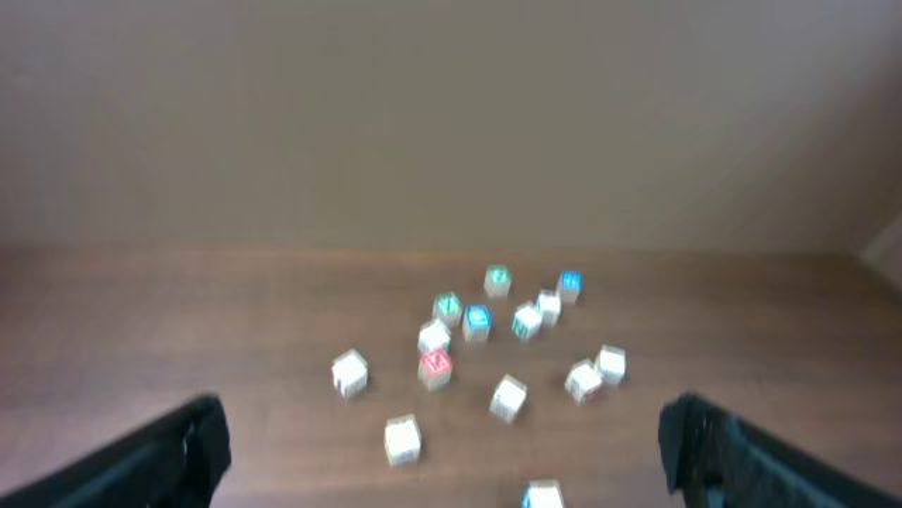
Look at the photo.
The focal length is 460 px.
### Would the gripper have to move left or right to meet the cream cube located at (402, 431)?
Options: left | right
left

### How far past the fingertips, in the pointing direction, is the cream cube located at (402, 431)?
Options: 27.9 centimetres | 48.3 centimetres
27.9 centimetres

